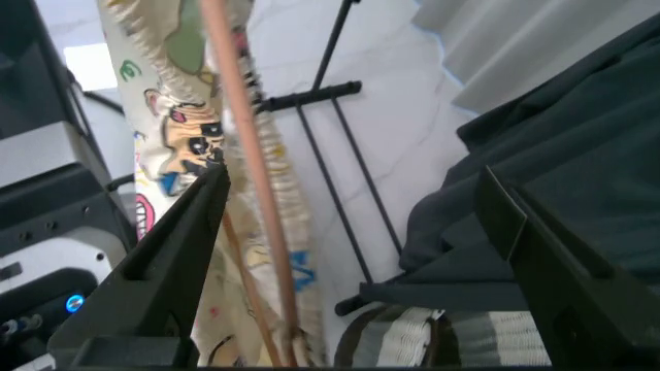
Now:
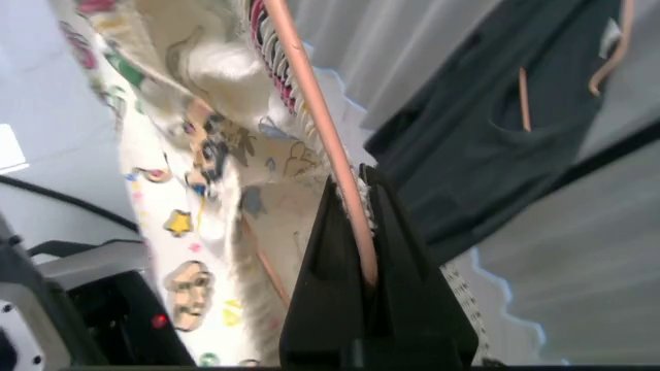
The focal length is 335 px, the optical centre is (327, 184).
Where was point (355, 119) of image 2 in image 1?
[448, 93]
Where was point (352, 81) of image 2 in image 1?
[454, 51]
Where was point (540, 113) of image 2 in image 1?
out of view
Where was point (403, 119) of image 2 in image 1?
[518, 111]
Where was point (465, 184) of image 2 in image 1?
[607, 228]
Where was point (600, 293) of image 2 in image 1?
out of view
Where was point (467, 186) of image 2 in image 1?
[611, 231]
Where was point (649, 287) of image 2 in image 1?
out of view
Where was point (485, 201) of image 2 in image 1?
[638, 262]
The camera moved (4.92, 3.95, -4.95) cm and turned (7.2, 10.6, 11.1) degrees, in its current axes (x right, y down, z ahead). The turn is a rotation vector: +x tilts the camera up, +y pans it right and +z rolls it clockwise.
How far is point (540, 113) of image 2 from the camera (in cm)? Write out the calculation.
In image 1: out of view, so can't triangulate
Depth by eye ≈ 37.7 cm
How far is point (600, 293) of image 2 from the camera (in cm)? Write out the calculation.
In image 1: out of view, so can't triangulate
Depth by eye ≈ 108.9 cm
